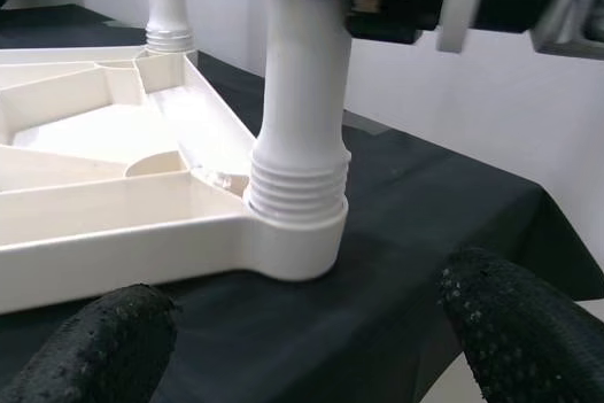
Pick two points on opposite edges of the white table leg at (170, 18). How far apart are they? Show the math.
Physical size ≈ 4.4 cm
Edge pixels: (149, 18), (187, 18)
Apparent size = 187 − 149 = 38 px
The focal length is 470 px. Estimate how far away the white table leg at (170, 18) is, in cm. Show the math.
Depth = focal length × physical size ÷ apparent size = 470 × 4.4 ÷ 38 = 54.4 cm
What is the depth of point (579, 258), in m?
0.419
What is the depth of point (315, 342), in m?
0.242
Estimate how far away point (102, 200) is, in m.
0.263
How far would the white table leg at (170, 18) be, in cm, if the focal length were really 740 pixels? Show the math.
Depth = focal length × physical size ÷ apparent size = 740 × 4.4 ÷ 38 = 85.7 cm
